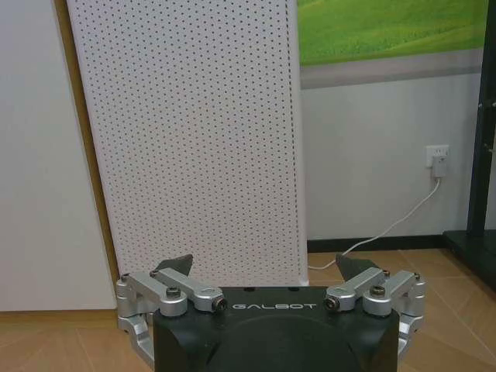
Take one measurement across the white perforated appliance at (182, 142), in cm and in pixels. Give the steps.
True size ≈ 53.5 cm
Opposite edges: (95, 146), (301, 137)
Size in pixels = √((301 - 95)² + (146 - 137)²) = 206 px
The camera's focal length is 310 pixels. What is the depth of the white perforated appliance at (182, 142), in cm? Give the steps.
Distance = focal length × true size / size in pixels = 310 × 53.5 / 206 = 80.5 cm
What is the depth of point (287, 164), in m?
0.761
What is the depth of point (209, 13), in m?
0.690
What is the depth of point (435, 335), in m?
0.806
